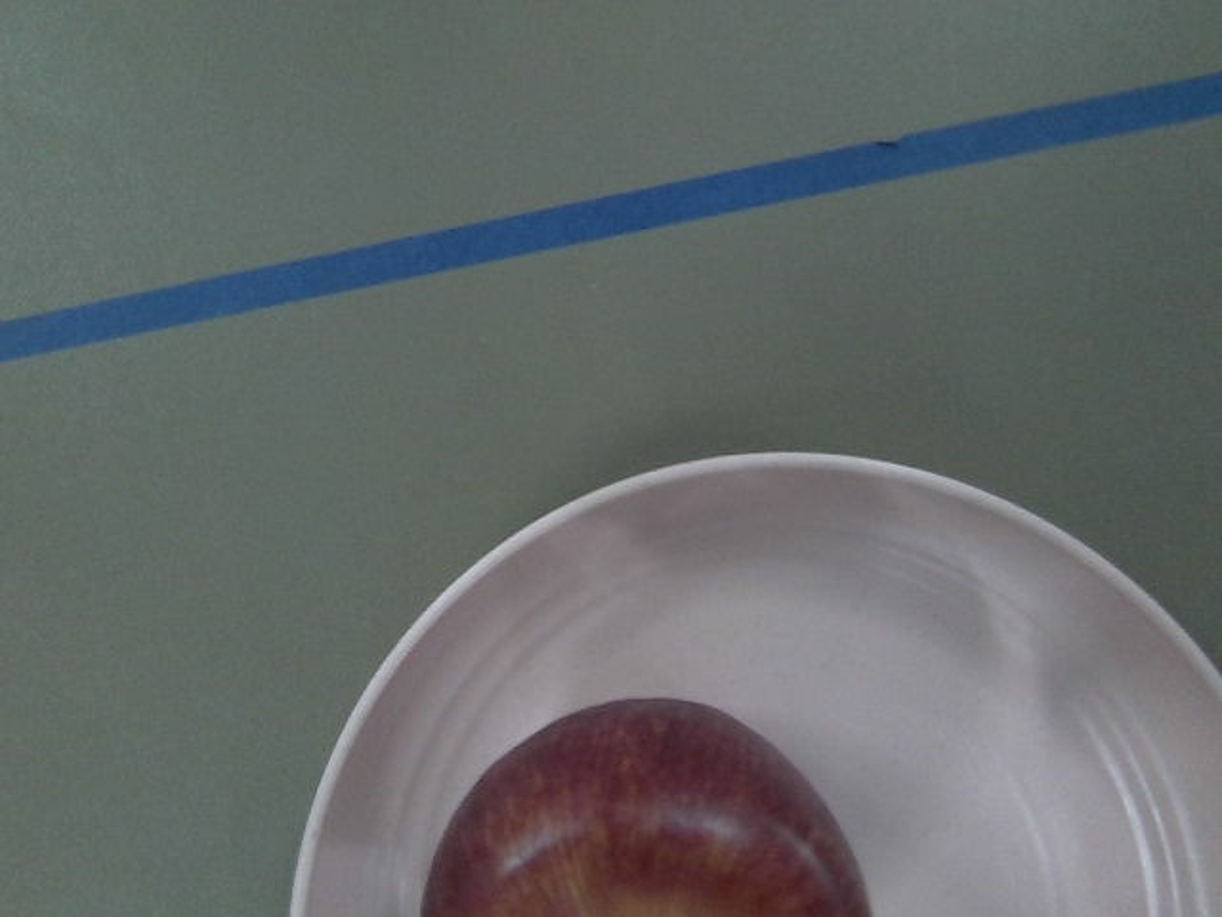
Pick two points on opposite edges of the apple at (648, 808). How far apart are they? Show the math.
Physical span ≈ 7.0 cm
Endpoints: (459, 808), (825, 808)
Span in pixels = 825 - 459 = 366 px
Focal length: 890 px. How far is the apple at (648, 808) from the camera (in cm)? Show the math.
Distance = focal length * physical span / span in pixels = 890 * 7.0 / 366 = 17.0 cm
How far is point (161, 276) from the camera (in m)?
0.21
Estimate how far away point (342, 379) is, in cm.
21.0
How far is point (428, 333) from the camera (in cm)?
20.9
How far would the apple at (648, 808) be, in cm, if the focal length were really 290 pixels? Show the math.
Distance = focal length * physical span / span in pixels = 290 * 7.0 / 366 = 5.5 cm
